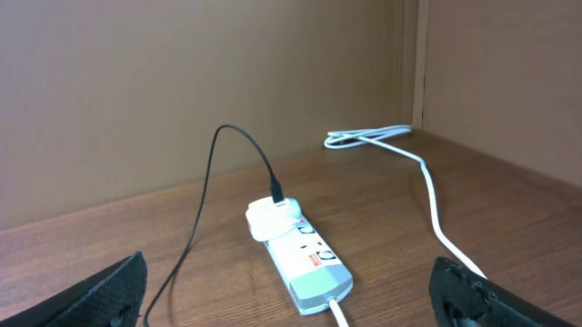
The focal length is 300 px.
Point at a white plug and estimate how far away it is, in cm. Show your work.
Pixel: (274, 218)
Opposite edges: (248, 225), (300, 208)
Size in the image = √((300 − 248)² + (225 − 208)²) = 55 px
Real size ≈ 6.9 cm
Distance = focal length × real size / size in the image = 300 × 6.9 / 55 = 37.6 cm
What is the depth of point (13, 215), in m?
0.537
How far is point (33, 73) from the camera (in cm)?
47.0
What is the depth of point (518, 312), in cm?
6.0
